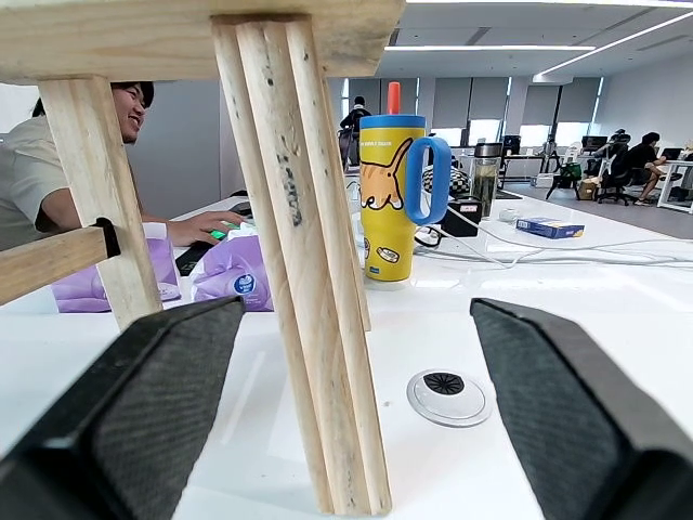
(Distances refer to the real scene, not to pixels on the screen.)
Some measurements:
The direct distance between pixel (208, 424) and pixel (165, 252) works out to 38.3 centimeters.
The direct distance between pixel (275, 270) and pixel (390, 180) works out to 31.4 centimeters.
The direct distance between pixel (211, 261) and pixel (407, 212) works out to 24.5 centimeters.
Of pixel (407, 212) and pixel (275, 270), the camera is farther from pixel (407, 212).
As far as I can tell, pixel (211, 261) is 37.5 centimeters from the camera.
